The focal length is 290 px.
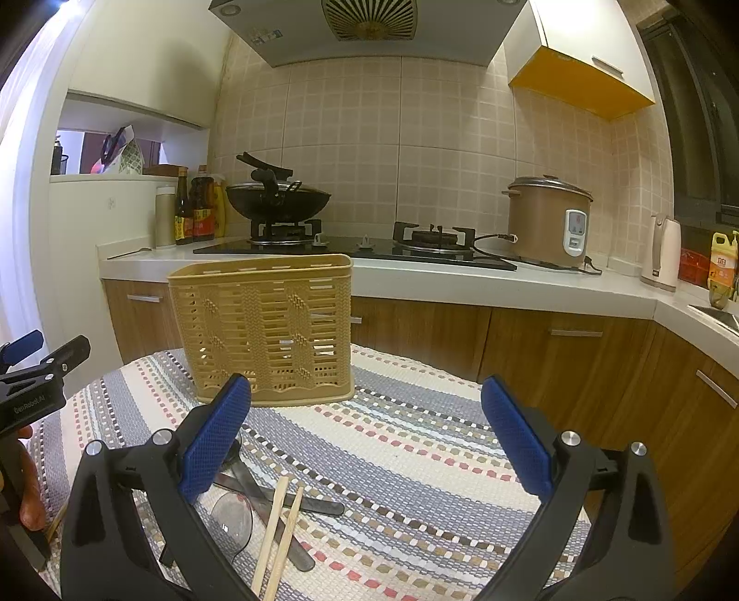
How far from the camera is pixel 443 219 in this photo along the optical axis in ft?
3.207

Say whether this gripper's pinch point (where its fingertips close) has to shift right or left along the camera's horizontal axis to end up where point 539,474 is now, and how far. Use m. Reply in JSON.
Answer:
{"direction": "right", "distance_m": 0.046}

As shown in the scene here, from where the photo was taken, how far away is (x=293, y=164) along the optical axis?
3.197 ft

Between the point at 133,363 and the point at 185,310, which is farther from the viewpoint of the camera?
the point at 133,363

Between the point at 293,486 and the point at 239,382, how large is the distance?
0.142m

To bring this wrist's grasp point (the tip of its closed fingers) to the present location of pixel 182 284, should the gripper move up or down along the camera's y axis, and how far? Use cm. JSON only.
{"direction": "up", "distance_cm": 5.1}

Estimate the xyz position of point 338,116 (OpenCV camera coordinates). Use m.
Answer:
(-0.112, -0.689, 0.905)

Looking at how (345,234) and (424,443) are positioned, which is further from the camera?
(345,234)

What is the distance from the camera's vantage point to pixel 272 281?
238 mm

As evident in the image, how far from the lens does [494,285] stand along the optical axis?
0.435 metres

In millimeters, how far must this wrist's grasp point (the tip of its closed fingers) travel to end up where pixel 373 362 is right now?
243

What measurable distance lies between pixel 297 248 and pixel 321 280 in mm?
398

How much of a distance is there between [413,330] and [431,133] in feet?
2.574

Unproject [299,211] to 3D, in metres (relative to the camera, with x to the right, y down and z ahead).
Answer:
(-0.179, -0.233, 0.705)

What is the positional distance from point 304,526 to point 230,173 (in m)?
1.217

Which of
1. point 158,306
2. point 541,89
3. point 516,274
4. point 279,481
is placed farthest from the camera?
point 541,89

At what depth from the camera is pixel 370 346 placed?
1.655 ft

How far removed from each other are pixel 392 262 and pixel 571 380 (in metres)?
0.470

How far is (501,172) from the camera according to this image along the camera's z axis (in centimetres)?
89.7

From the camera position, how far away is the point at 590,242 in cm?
90.8

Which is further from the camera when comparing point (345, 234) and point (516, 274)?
point (345, 234)

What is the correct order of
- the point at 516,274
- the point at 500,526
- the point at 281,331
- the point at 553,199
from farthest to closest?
1. the point at 553,199
2. the point at 516,274
3. the point at 281,331
4. the point at 500,526

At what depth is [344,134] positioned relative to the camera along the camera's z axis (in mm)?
925

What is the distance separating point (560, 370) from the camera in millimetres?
487

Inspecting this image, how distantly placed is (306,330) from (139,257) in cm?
62.1

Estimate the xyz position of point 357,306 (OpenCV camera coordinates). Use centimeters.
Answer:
(-1.9, 1.0, 48.2)

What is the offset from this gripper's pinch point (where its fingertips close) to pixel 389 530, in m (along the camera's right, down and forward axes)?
(0.013, 0.119, 0.017)
